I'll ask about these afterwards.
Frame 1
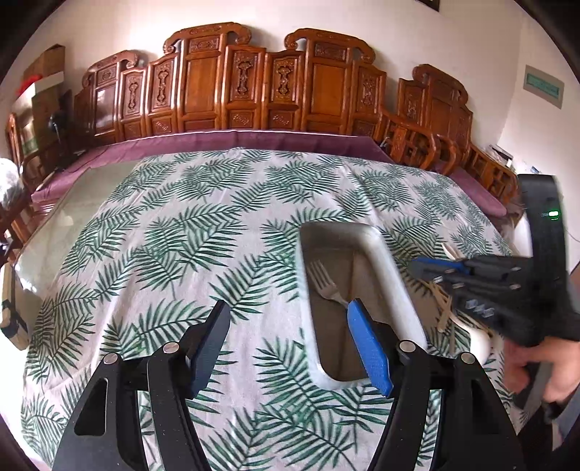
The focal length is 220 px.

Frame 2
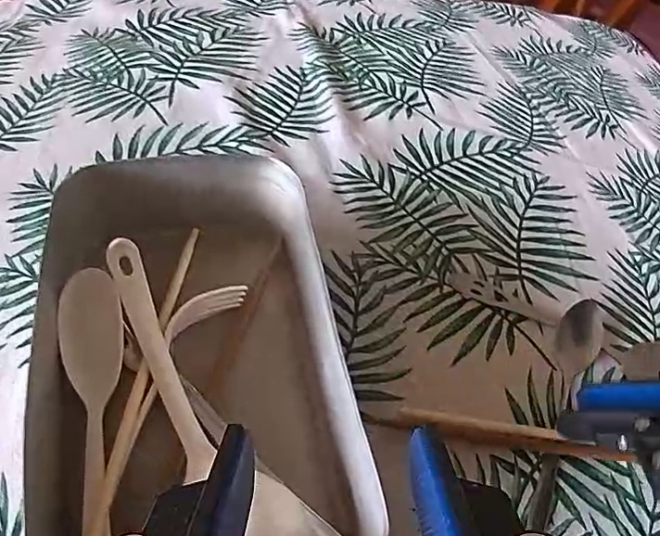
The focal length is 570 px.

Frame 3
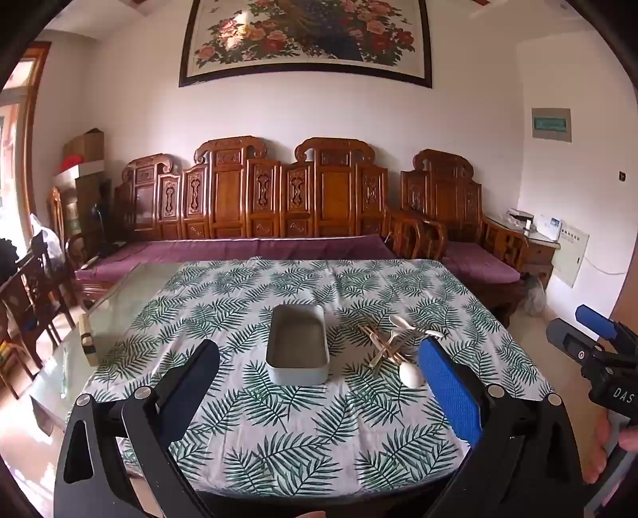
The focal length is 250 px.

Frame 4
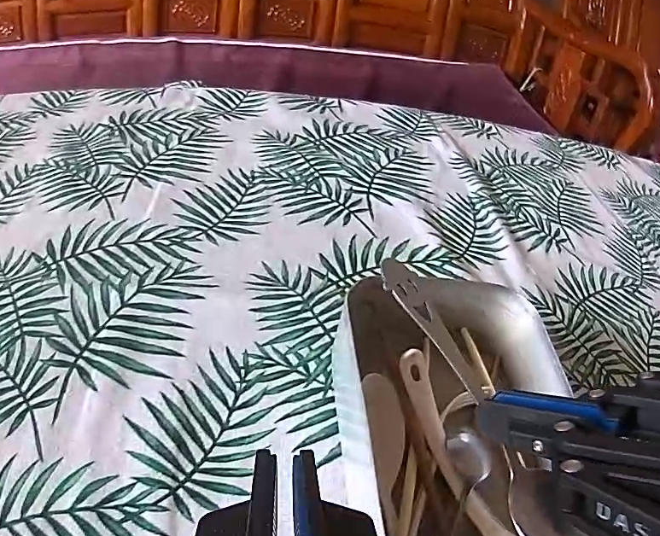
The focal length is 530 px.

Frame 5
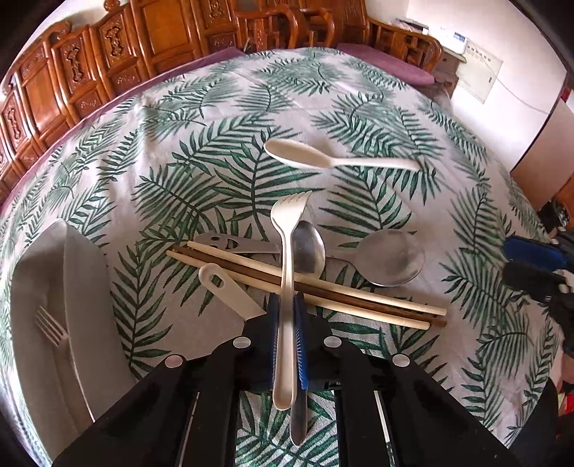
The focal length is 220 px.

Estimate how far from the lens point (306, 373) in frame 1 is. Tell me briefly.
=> About 21.2 centimeters from the camera.
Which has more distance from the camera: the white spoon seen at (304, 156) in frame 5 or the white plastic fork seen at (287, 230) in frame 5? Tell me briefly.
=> It's the white spoon.
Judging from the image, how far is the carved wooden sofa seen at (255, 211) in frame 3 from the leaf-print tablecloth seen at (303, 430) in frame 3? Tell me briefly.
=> Somewhere around 139.0 centimeters.
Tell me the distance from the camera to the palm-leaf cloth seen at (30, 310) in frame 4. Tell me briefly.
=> 30.3 centimeters or so.
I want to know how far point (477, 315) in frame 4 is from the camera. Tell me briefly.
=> About 32.4 centimeters from the camera.
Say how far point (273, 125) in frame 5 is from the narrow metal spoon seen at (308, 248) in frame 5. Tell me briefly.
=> About 15.7 centimeters, straight-line.
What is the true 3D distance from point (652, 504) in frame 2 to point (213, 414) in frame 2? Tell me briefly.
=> Around 22.5 centimeters, point to point.
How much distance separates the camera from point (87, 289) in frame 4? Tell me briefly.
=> 31.8 centimeters.
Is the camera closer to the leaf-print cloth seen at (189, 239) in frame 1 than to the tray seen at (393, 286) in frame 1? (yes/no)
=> no
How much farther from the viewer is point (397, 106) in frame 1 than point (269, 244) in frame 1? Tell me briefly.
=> Roughly 71.2 centimeters.
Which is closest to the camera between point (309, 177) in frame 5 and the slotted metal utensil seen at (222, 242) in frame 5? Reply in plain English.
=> The slotted metal utensil seen at (222, 242) in frame 5, by the look of it.
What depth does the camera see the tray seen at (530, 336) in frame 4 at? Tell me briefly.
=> Roughly 30.3 centimeters from the viewpoint.
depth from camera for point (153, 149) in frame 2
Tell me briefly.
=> 36.2 centimeters from the camera.
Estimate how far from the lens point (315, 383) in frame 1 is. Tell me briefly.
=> Its depth is about 20.1 centimeters.
